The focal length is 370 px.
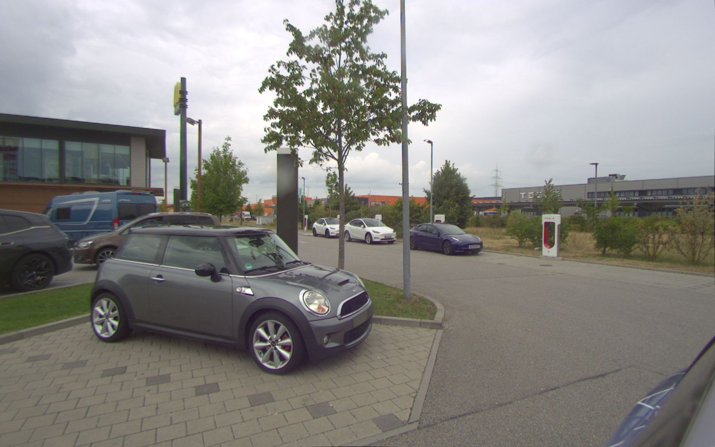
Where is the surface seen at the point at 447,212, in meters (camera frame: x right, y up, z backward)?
(6.47, 0.43, -25.18)

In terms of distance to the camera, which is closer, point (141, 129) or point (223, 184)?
point (223, 184)

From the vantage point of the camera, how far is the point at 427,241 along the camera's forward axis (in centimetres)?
1860

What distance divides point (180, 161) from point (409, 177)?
51.3 m

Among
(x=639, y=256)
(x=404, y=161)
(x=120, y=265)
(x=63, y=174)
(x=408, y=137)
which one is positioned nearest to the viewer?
(x=120, y=265)

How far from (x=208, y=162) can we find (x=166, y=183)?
13.4 metres

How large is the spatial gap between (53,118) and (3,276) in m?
31.1

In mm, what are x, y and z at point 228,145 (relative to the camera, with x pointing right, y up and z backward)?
(-6180, 3545, -18392)

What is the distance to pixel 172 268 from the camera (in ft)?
14.0

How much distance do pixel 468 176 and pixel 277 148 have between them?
866 inches

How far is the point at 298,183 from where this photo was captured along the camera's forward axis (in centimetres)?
910

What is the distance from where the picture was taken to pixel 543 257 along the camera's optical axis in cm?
1532

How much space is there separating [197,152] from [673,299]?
1769 centimetres

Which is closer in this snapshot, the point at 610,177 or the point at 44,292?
the point at 44,292

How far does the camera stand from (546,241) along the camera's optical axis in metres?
15.4

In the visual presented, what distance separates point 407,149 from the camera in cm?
657

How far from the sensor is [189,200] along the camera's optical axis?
19534mm

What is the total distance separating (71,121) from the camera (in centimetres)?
3132

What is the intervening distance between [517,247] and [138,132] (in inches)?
1291

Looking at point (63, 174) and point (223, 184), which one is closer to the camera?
point (223, 184)

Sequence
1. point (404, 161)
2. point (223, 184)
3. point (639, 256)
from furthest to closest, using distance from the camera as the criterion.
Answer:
1. point (223, 184)
2. point (639, 256)
3. point (404, 161)

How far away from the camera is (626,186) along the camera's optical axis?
227 ft

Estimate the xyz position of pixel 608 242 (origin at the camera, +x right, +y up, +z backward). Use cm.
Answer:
(1063, -93, -1537)
